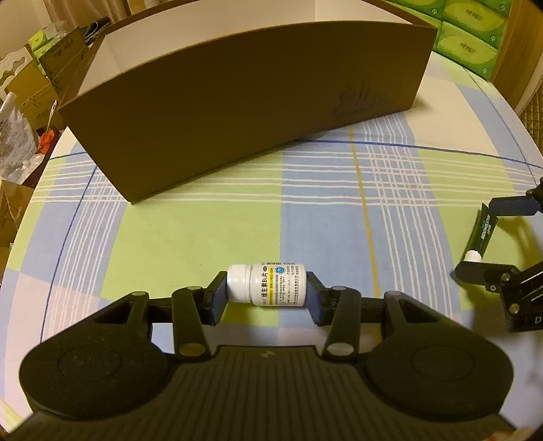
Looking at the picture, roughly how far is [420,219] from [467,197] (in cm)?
7.4

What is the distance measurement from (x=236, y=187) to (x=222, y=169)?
26 millimetres

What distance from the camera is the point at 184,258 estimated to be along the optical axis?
0.185m

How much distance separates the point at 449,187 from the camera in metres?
0.203

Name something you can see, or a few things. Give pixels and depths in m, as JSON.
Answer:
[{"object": "brown open cardboard box", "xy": [244, 112], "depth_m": 0.184}, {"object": "white pill bottle", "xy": [268, 284], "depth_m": 0.136}, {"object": "tube", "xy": [481, 234], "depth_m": 0.150}]

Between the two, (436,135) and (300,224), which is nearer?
(300,224)

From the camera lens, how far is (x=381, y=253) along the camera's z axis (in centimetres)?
17.7

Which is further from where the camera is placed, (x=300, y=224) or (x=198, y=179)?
(x=198, y=179)

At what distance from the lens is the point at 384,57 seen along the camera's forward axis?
0.583ft

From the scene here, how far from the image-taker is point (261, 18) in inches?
12.21

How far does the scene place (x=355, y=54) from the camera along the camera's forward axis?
6.60 inches

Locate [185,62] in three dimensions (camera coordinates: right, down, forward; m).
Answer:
(-0.050, -0.095, 0.130)

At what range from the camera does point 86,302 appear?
0.166m

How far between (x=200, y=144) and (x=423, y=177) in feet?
0.680

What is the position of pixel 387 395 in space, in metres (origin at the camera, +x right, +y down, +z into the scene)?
(0.027, 0.040, 0.041)

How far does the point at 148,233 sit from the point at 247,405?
0.185m

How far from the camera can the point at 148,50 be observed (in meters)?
0.285

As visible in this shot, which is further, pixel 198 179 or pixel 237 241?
pixel 198 179
